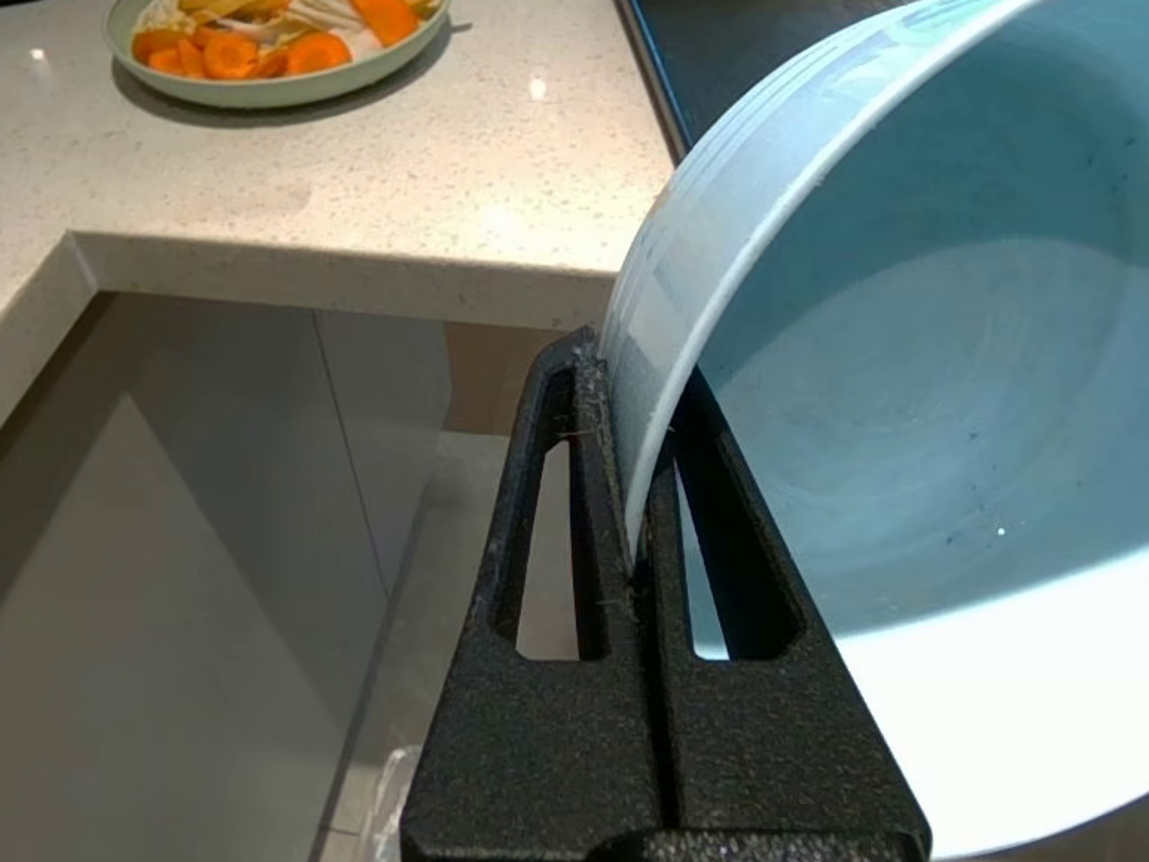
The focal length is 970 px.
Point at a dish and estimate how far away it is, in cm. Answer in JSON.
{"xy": [285, 17], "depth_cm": 51.5}
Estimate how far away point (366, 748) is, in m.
1.108
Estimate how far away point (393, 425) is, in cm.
105.7
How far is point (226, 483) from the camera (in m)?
0.672
